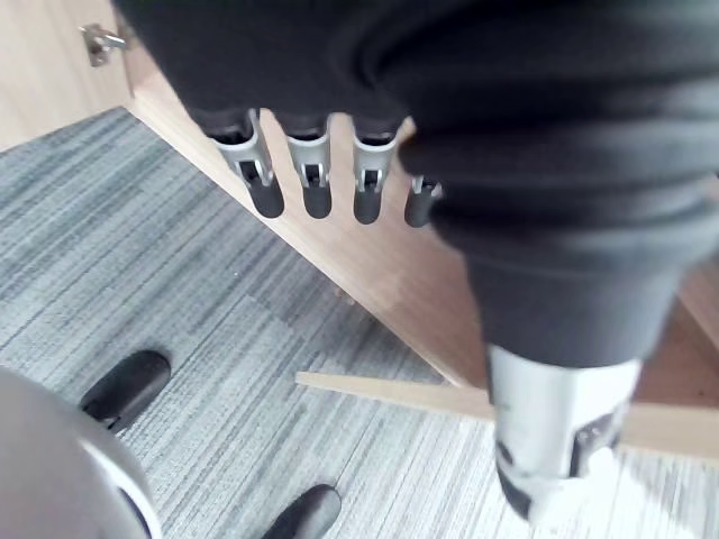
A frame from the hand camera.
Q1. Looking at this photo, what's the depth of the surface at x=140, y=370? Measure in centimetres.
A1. That's 45.1 cm.

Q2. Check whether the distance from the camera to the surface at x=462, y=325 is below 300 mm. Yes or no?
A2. No.

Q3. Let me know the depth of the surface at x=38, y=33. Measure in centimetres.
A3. That's 30.3 cm.

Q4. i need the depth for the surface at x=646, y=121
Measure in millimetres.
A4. That's 37 mm.

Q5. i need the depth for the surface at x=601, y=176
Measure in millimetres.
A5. It's about 42 mm away.

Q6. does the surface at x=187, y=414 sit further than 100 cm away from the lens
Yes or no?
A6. No.

